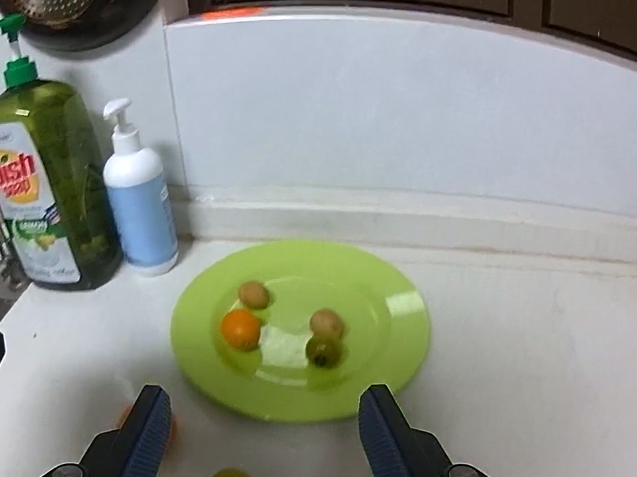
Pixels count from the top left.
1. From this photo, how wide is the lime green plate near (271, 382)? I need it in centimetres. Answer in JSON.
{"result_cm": 22}
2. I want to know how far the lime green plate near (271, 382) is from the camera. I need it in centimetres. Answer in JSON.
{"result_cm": 32}
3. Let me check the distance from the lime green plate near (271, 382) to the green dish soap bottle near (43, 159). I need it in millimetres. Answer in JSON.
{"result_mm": 281}
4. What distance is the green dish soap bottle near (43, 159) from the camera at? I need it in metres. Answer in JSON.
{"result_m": 0.34}
